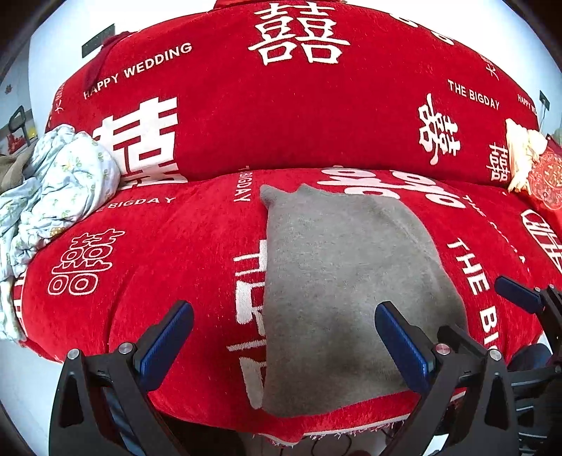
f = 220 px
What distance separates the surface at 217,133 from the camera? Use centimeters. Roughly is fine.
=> The camera is 48 centimeters from the surface at 217,133.
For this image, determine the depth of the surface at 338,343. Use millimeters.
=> 145 millimeters.
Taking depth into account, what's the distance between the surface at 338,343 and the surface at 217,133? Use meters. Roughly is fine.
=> Best guess: 0.53 meters.
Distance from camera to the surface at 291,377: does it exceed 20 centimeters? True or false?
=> False
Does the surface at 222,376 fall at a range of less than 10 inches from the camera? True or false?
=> True
